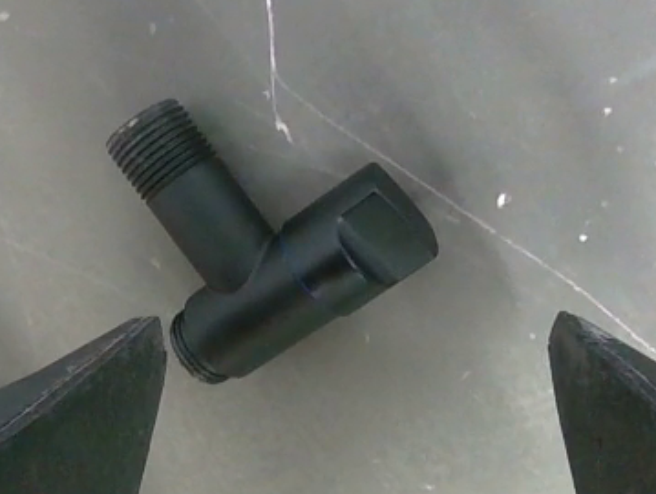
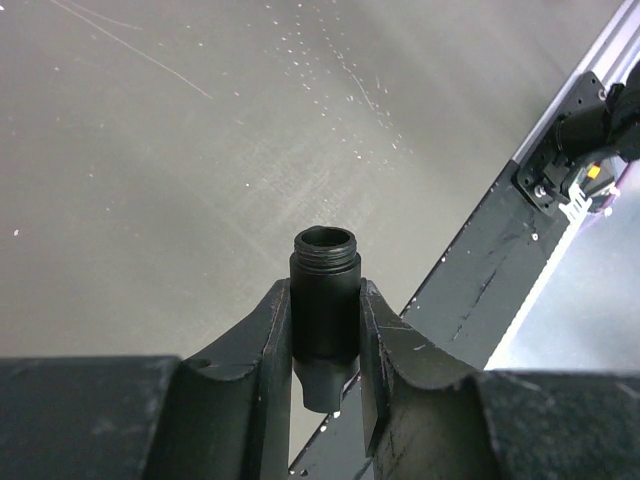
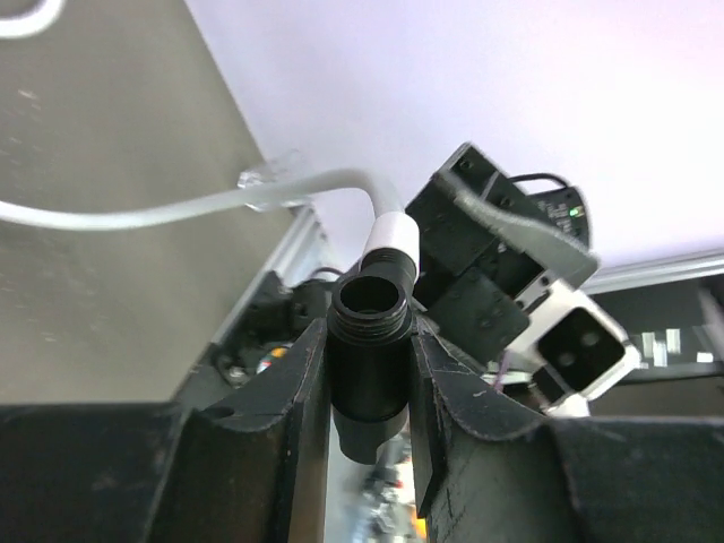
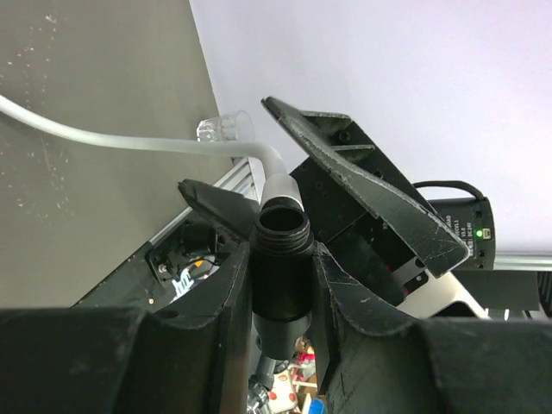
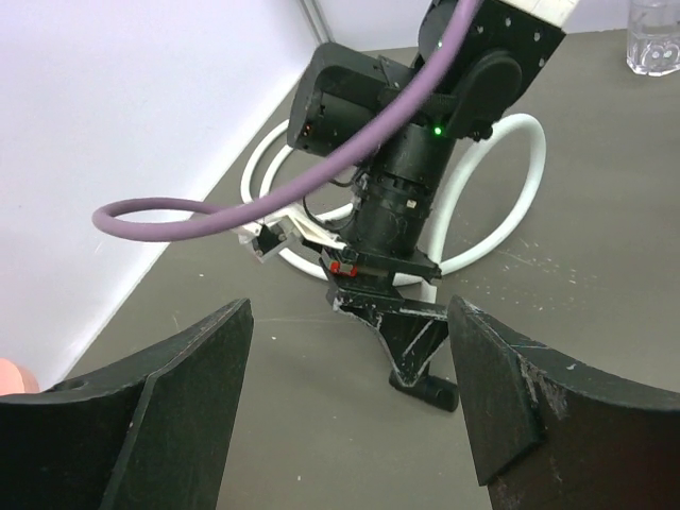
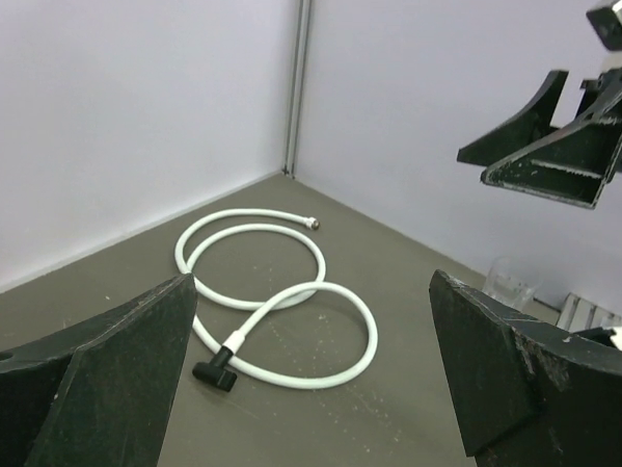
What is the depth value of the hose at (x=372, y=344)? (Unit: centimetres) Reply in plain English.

From where the picture was taken, the hose at (x=372, y=344) is about 62.8 cm away.

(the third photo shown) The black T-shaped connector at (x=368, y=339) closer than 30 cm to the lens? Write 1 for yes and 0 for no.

1

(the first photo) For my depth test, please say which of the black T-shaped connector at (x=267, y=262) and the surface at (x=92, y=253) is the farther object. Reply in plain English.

Of the black T-shaped connector at (x=267, y=262) and the surface at (x=92, y=253), the more remote from the camera is the surface at (x=92, y=253).

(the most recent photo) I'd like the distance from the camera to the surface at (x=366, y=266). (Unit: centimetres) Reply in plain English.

In camera coordinates, the surface at (x=366, y=266) has a depth of 79.5 cm.

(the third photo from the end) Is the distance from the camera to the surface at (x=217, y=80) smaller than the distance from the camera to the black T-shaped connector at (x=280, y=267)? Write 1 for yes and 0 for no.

0

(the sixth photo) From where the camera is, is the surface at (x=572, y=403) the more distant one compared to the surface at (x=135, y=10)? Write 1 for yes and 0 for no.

0

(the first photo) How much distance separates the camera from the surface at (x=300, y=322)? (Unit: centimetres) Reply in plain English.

From the lens, the surface at (x=300, y=322) is about 15.7 cm away.

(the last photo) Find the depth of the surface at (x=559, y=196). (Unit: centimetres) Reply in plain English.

From the lens, the surface at (x=559, y=196) is about 30.6 cm away.

